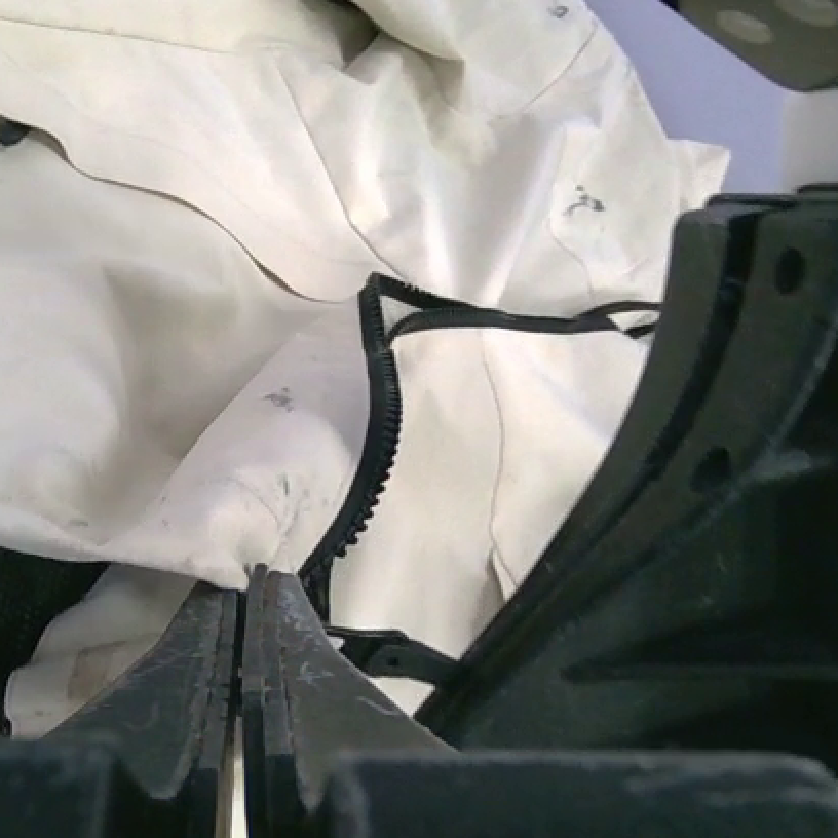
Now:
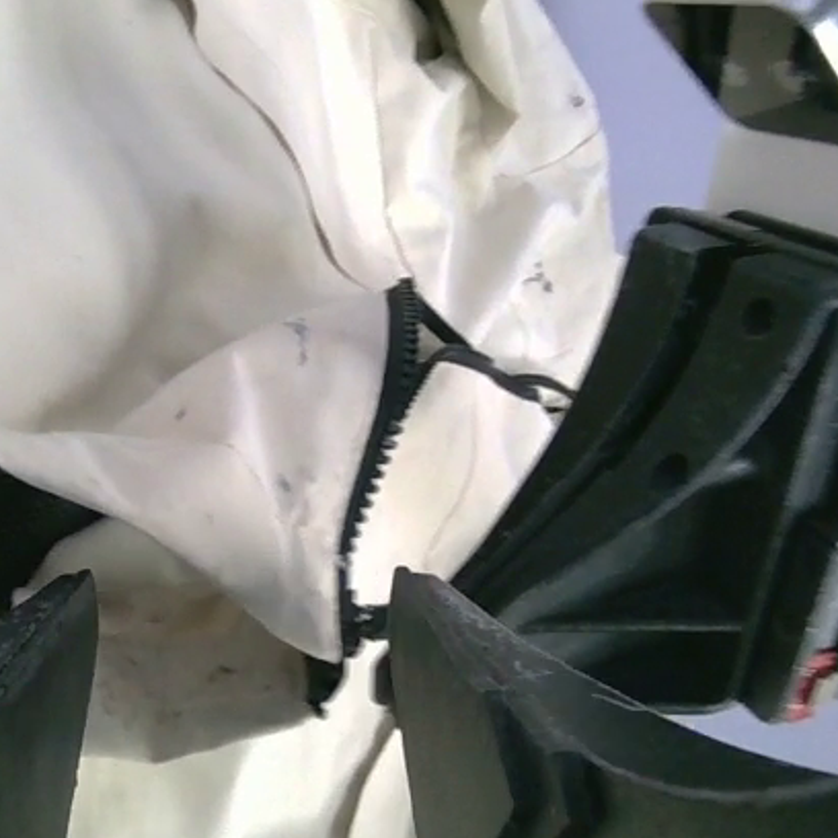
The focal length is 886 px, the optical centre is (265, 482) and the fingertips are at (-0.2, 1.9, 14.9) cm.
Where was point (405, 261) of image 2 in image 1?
[381, 256]
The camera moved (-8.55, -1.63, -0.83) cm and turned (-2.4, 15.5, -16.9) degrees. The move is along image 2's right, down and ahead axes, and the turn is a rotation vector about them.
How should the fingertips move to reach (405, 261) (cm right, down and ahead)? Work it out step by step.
In image 1: (381, 256)
Lens distortion: small
Without the rotation = (381, 256) rotated by (2.4, -15.5, 16.9) degrees = (210, 227)
Shift in x = 210 - 405 = -195 px
Pixels from centre = 210 - 265 = -55 px
Depth = (focal length * move right - pixels from centre * move ahead) / shift = (886 * (-8.55) - (-55) * (-0.83)) / (-195) = (-7575.3 - 45.65) / (-195) = -7620.95 / (-195) = 39.1 cm
Right of the camera = (x - centre x) * depth / focal length = (405 - 265) * 39.1 / 886 = 6.2 cm
Down from the camera = (y - centre y) * depth / focal length = (261 - 482) * 39.1 / 886 = -9.8 cm
From the fingertips = (right, down, depth) - fingertips = (6.2, -9.8, 39.1) - (-0.2, 1.9, 14.9) = (6.4, -11.7, 24.2) cm
Would closing now pinch that exact spot? no
